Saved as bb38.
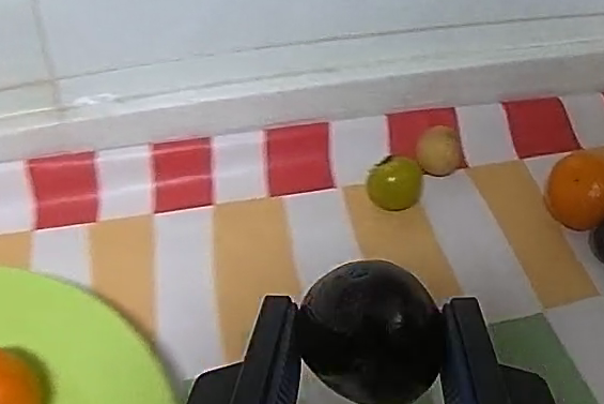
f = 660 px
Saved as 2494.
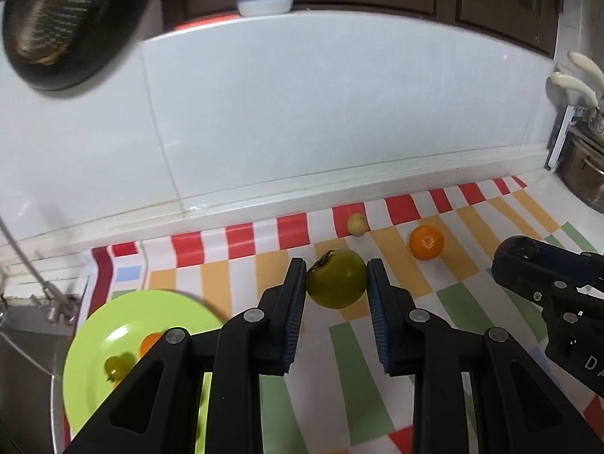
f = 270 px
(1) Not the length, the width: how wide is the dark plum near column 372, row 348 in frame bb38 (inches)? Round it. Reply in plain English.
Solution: The dark plum near column 372, row 348 in frame bb38: about 1 in.
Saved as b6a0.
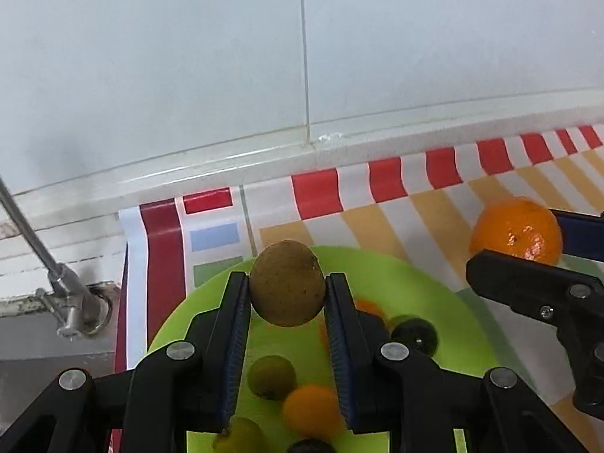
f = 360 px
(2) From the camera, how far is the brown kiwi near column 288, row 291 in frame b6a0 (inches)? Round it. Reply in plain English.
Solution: Looks like 4 in.
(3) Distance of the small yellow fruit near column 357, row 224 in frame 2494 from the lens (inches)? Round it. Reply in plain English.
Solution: Estimated at 12 in.
